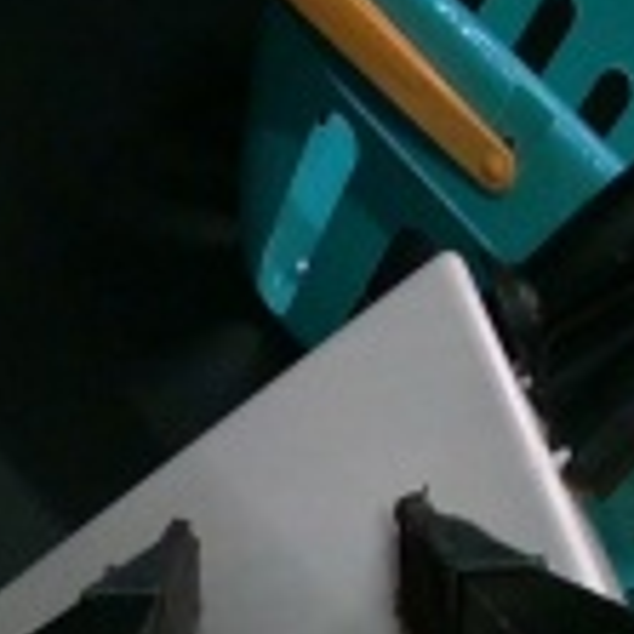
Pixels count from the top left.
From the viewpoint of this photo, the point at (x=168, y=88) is 36.5 cm away.
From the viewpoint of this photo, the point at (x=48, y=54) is 34.4 cm away.
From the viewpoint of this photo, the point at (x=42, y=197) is 31.2 cm away.
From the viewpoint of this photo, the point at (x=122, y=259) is 31.5 cm away.
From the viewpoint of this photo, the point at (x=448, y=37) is 21.1 cm away.
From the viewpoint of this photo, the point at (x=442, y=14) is 21.1 cm away.
